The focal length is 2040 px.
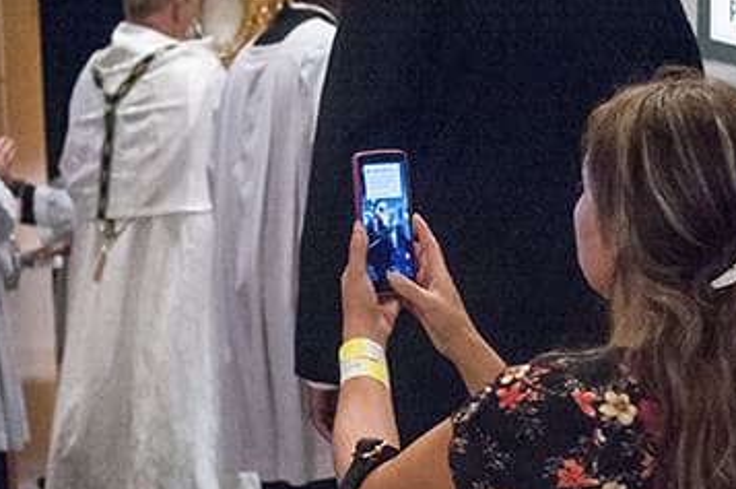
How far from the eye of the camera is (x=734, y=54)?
6.62 m

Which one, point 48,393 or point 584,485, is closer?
point 584,485

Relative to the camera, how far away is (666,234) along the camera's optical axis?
1.69 meters

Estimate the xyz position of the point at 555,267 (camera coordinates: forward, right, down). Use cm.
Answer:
(255, 24, 3)

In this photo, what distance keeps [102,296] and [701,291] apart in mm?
3185

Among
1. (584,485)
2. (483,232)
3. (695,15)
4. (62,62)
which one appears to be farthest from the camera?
(62,62)

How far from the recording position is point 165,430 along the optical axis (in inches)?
181

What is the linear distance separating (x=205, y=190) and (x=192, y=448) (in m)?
0.59

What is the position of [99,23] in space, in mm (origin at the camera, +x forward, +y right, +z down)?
(8786, -1151, -948)

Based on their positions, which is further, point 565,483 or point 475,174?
point 475,174

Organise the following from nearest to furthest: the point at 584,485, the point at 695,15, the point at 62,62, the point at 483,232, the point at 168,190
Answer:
1. the point at 584,485
2. the point at 483,232
3. the point at 168,190
4. the point at 695,15
5. the point at 62,62

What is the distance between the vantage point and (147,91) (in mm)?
4712

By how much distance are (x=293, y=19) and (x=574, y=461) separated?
264 centimetres

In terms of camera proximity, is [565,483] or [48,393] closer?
[565,483]

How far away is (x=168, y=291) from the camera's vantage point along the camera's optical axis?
184 inches

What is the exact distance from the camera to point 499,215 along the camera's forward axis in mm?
2535

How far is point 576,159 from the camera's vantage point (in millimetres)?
2589

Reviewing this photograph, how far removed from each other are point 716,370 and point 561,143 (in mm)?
936

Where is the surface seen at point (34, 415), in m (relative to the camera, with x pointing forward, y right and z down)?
(6.95, -1.13, 0.58)

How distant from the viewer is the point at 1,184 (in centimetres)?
512

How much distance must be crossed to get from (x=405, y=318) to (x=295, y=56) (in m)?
1.62

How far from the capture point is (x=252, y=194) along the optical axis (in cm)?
418

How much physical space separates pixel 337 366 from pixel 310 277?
12cm
